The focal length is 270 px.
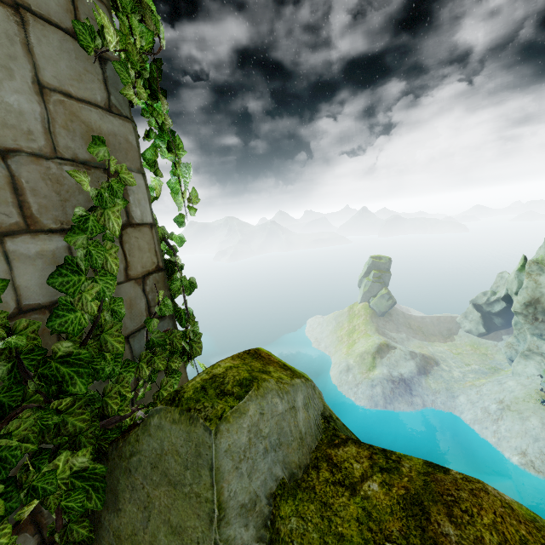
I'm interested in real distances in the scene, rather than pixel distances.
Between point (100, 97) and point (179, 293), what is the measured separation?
135cm

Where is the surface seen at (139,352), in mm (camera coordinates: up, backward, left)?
(-549, -1857, 908)

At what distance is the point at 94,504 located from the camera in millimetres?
1224

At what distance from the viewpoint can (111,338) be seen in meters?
1.47

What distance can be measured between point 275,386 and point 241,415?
273 millimetres

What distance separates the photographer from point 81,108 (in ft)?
5.14

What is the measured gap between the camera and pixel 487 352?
220 ft

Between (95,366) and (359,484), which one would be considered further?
(95,366)

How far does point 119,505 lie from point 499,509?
1.67m

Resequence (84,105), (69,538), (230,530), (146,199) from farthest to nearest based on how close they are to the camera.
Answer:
(146,199) > (84,105) > (69,538) > (230,530)

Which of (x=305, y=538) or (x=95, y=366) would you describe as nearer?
(x=305, y=538)

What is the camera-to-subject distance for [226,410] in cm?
116

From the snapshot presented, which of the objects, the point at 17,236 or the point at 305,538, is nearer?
the point at 305,538

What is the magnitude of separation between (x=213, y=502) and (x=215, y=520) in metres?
0.06

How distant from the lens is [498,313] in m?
69.5

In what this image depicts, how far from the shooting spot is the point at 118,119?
1.81 metres

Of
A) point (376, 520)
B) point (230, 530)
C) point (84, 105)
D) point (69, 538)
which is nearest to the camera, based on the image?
point (230, 530)

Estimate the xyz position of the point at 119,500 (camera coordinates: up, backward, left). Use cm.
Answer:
(-107, -128, 72)

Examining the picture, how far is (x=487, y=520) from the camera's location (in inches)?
42.8

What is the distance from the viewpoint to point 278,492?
3.98 feet

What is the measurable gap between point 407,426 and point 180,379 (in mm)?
64019

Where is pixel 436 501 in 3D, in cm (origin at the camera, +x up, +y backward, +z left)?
(-99, -118, -71)

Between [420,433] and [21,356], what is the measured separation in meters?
65.0
